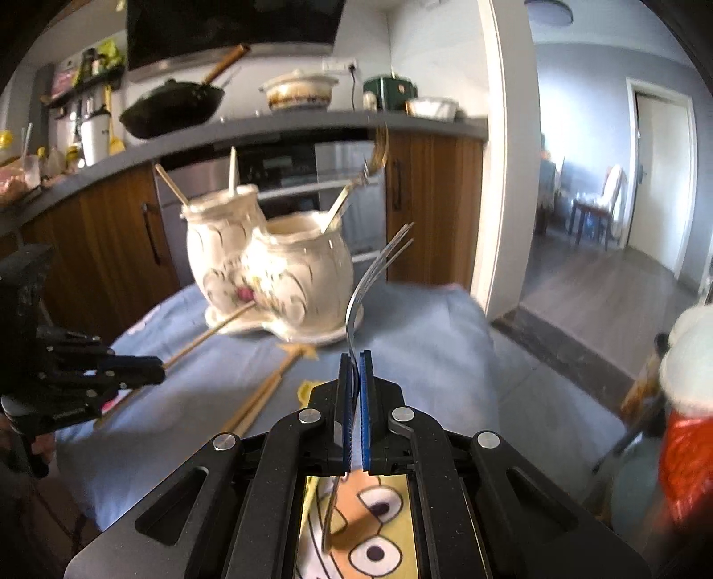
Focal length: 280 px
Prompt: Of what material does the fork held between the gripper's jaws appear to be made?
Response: Shiny metal

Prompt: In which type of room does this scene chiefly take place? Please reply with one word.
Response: Kitchen

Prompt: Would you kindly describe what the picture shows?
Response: A black gripper holds a fork above a cloth-covered table bearing chopsticks and a cream-coloured double utensil holder, with a counter and cookware in the background.

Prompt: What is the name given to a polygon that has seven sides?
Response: A heptagon

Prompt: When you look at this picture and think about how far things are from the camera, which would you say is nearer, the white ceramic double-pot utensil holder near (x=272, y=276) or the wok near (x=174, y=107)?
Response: the white ceramic double-pot utensil holder

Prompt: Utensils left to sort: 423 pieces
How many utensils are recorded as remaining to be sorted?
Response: There are 423 pieces left to sort.

